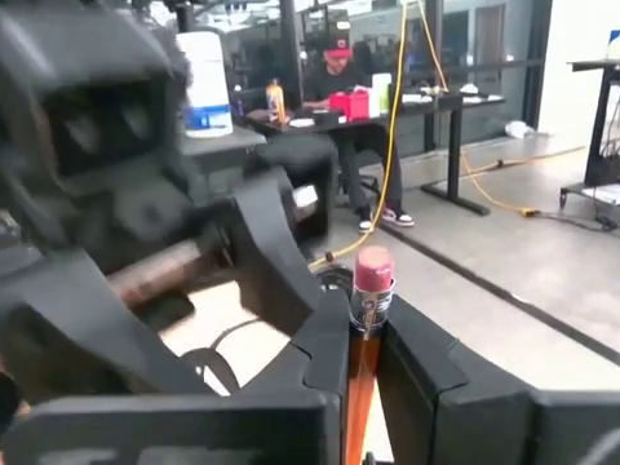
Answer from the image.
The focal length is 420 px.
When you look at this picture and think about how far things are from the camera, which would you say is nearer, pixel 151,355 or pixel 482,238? pixel 151,355
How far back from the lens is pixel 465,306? 204 centimetres
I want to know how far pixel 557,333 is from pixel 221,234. 203 centimetres
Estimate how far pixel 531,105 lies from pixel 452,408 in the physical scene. 560 centimetres
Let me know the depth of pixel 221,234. 16 centimetres
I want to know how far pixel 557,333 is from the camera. 179 centimetres
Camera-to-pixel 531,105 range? 478 centimetres
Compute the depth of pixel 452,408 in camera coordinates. 5 centimetres
